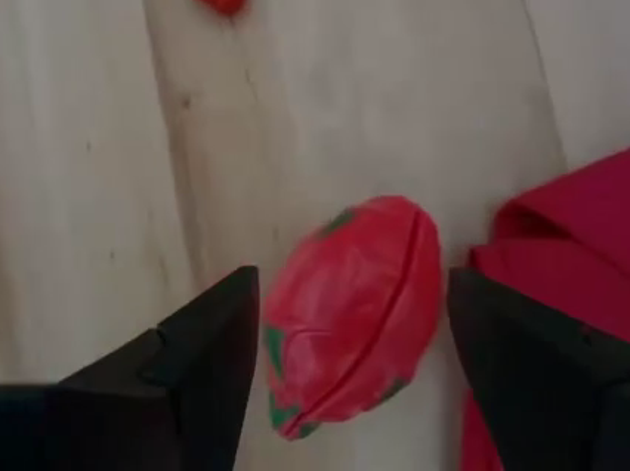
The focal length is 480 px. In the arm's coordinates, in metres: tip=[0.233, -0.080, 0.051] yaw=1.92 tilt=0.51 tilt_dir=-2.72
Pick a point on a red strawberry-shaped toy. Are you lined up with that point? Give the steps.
Red strawberry-shaped toy: pixel (351, 313)
Where the gripper would land: (353, 292)
Error right in the picture ≈ -0.001 m
Error up in the picture ≈ -0.005 m
Picture right, in the arm's axes = (cos(yaw), sin(yaw)) = (cos(1.92), sin(1.92)) = (-0.342, 0.940)
Picture up, in the arm's axes = (-sin(yaw), cos(yaw)) = (-0.940, -0.342)
Move = error right * picture right + error up * picture up = -0.001 * (-0.342, 0.940) + (-0.005) * (-0.940, -0.342) = (0.005, 0.001) m
Goal = tip + move = (0.233, -0.080) + (0.005, 0.001) = (0.238, -0.079) m
Length of the move = sqrt(0.005^2 + 0.001^2) = 0.005 m
Lined up (within 0.02 m)? 0.005 < 0.02, so yes
